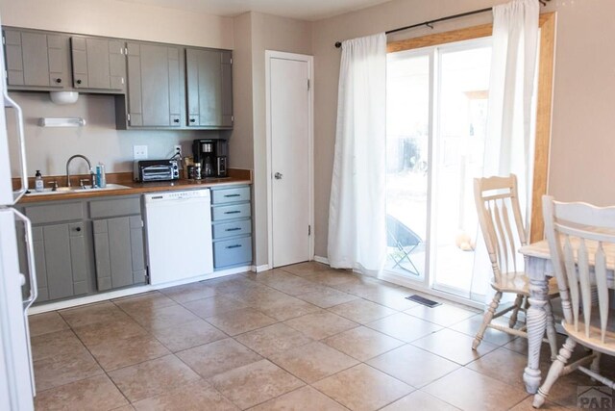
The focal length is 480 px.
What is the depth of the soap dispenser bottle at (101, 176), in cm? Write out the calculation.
Endpoints: (99, 162), (101, 188)
Actual size ≈ 23.4 cm
Size in pixels = sqrt((101 - 99)^2 + (188 - 162)^2) = 26 px
Depth = focal length * actual size / size in pixels = 480 * 23.4 / 26 = 432.0 cm
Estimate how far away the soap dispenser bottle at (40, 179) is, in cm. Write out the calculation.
Endpoints: (39, 170), (39, 191)
Actual size ≈ 18.1 cm
Size in pixels = 191 - 170 = 21 px
Depth = focal length * actual size / size in pixels = 480 * 18.1 / 21 = 413.7 cm
